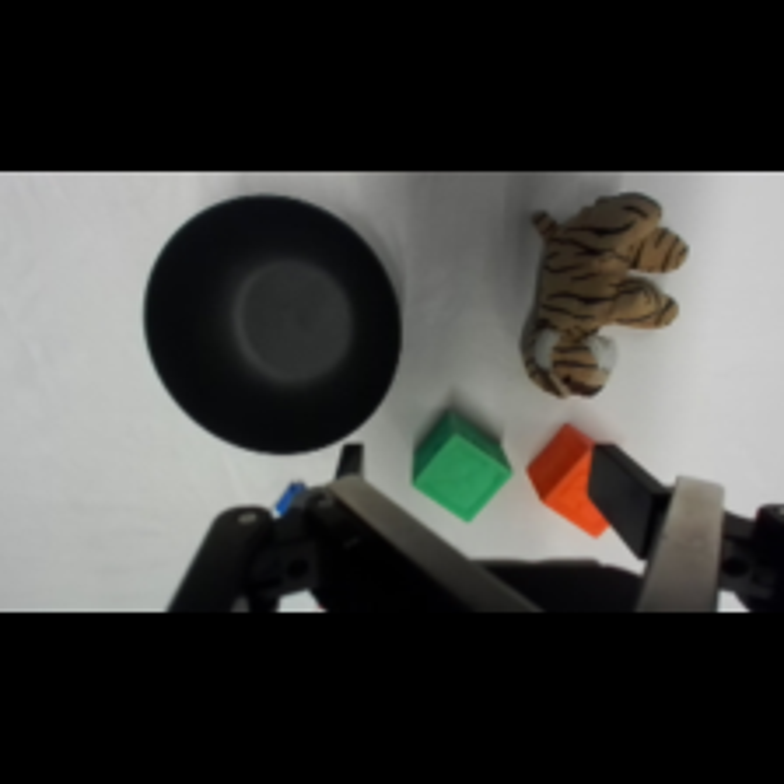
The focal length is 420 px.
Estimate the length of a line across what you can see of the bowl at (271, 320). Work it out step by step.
Real span ≈ 16.8 cm
Edges: (181, 231), (366, 417)
Span in pixels = √((366 − 181)² + (417 − 231)²) = 262 px
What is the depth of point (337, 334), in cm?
33.9
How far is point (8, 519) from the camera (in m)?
0.406
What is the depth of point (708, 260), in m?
0.311
